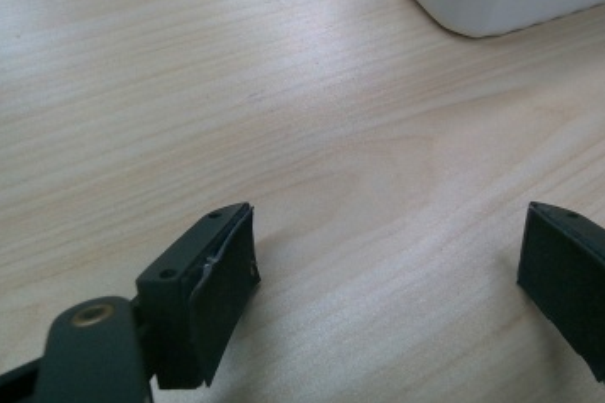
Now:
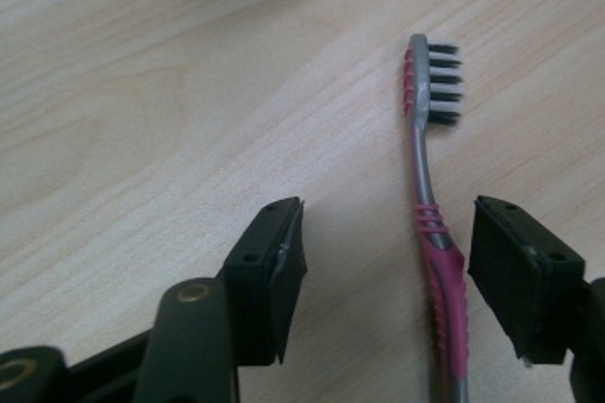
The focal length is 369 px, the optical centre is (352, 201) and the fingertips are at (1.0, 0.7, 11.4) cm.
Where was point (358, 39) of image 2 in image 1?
[589, 126]
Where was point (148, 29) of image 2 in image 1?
[399, 107]
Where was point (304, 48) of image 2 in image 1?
[539, 129]
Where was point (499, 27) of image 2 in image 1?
out of view
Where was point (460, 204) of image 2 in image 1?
out of view
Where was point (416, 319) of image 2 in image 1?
out of view
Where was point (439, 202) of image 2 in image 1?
out of view
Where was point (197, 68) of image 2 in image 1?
[443, 138]
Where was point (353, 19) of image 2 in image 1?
[581, 110]
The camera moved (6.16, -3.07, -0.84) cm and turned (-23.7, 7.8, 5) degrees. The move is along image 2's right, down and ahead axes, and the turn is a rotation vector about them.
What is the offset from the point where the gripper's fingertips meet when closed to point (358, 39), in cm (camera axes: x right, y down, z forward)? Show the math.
Same point in image 1: (589, 126)
Lens distortion: small
Corrected for the turn = (589, 126) rotated by (23.7, -7.8, -5) degrees = (547, -67)
Parallax in x = 547 - 358 = 189 px
Pixels from centre = 547 - 352 = 195 px
Depth = (focal length * move right - pixels from centre * move ahead) / parallax = (369 * 6.16 - 195 * (-0.84)) / 189 = (2273.04 - (-163.8)) / 189 = 2436.84 / 189 = 12.9 cm
Right of the camera = (x - centre x) * depth / focal length = (358 - 352) * 12.9 / 369 = 0.2 cm
Down from the camera = (y - centre y) * depth / focal length = (39 - 201) * 12.9 / 369 = -5.7 cm
From the fingertips = (right, down, depth) - fingertips = (0.2, -5.7, 12.9) - (1.0, 0.7, 11.4) = (-0.8, -6.4, 1.5) cm
If I closed now, would that point be between the fingertips? no
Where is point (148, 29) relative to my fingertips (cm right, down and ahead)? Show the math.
Same point in image 1: (399, 107)
Lens distortion: small
Corrected for the turn = (399, 107) rotated by (23.7, -7.8, -5) degrees = (335, -88)
Parallax in x = 335 - 148 = 187 px
Pixels from centre = 335 - 352 = -17 px
Depth = (focal length * move right - pixels from centre * move ahead) / parallax = (369 * 6.16 - (-17) * (-0.84)) / 187 = (2273.04 - 14.28) / 187 = 2258.76 / 187 = 12.1 cm
Right of the camera = (x - centre x) * depth / focal length = (148 - 352) * 12.1 / 369 = -6.7 cm
Down from the camera = (y - centre y) * depth / focal length = (29 - 201) * 12.1 / 369 = -5.6 cm
From the fingertips = (right, down, depth) - fingertips = (-6.7, -5.6, 12.1) - (1.0, 0.7, 11.4) = (-7.7, -6.3, 0.7) cm
If I closed now, would that point be between the fingertips? no
